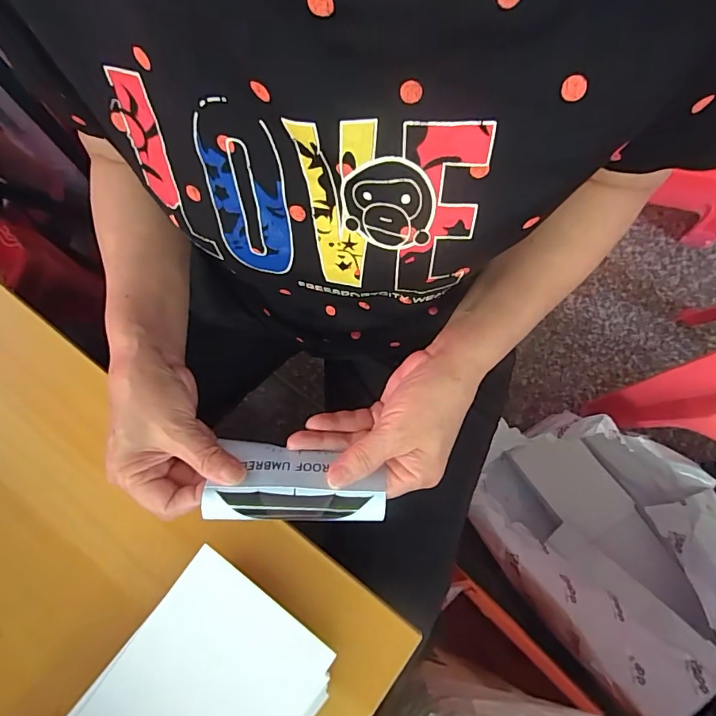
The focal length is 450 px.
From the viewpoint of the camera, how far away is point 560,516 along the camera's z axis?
0.806 meters

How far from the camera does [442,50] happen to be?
17.2cm

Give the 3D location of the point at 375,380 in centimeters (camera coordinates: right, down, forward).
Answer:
(1.7, 2.3, 46.1)

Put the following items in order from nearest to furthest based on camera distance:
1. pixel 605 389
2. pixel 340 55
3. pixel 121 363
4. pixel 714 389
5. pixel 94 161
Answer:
1. pixel 340 55
2. pixel 121 363
3. pixel 94 161
4. pixel 714 389
5. pixel 605 389

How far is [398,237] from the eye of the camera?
24.6 cm

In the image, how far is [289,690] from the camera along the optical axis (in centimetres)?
30.5

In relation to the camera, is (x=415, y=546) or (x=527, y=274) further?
(x=415, y=546)

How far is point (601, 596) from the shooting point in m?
0.686

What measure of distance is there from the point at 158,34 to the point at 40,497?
359 millimetres

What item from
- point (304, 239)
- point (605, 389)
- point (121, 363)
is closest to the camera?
point (304, 239)

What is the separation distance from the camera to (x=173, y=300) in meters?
0.358

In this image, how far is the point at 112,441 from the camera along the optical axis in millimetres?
291

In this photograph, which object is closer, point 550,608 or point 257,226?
point 257,226

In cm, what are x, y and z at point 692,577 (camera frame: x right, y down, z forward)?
(52.5, 34.5, 70.9)

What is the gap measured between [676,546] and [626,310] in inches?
18.83

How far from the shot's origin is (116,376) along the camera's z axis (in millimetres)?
303

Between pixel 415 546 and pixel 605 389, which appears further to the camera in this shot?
pixel 605 389

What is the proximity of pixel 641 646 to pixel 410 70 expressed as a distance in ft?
2.586

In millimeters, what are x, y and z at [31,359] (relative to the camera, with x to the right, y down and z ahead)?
(-296, 1, 409)

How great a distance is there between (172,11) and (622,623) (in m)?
0.847

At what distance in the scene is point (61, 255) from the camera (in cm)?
64.8

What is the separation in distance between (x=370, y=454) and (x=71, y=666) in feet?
0.870

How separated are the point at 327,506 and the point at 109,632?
19.0 cm
